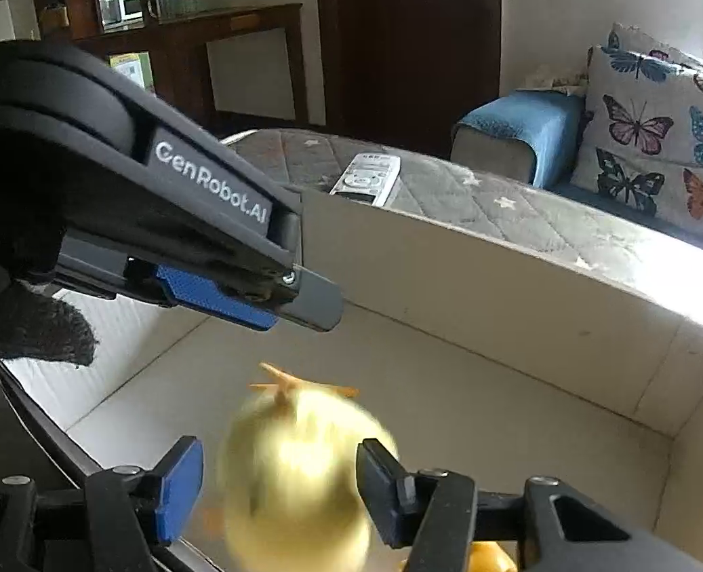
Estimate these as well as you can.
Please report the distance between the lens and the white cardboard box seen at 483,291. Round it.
It's roughly 24 centimetres from the lens.
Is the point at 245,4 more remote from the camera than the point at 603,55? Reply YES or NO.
YES.
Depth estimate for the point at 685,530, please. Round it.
14 centimetres, roughly.
